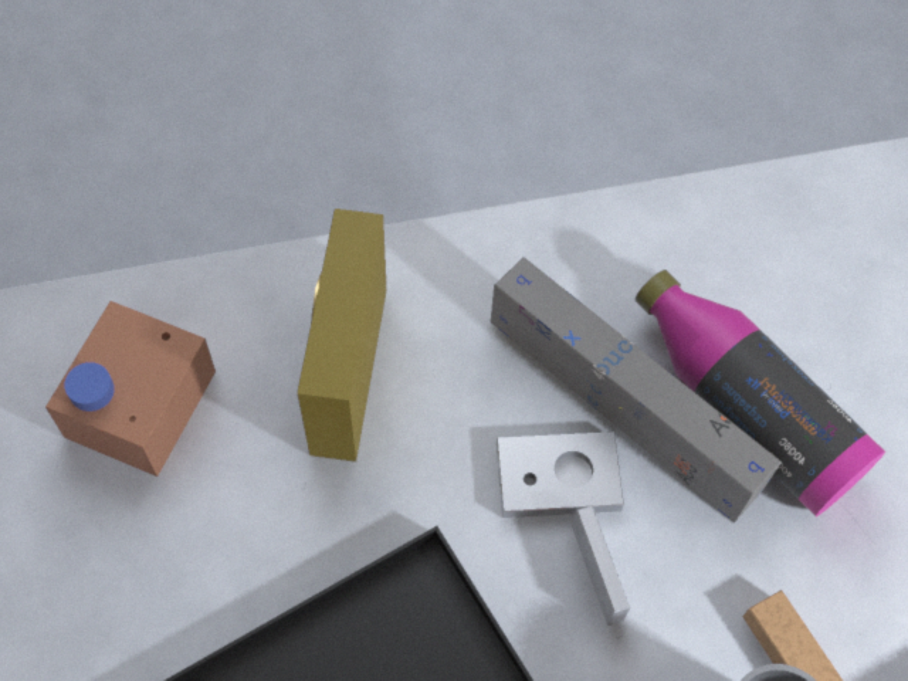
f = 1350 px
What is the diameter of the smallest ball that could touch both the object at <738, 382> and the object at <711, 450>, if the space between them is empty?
0.4 cm

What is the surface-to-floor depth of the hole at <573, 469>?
0.8 cm

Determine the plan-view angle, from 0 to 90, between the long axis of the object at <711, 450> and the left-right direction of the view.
43°

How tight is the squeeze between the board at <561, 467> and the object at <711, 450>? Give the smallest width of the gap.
0.8 cm

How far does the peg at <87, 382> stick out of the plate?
1.2 cm

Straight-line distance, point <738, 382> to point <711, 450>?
5.1 cm

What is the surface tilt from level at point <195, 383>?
90°

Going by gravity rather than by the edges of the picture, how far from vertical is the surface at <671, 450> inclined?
0°

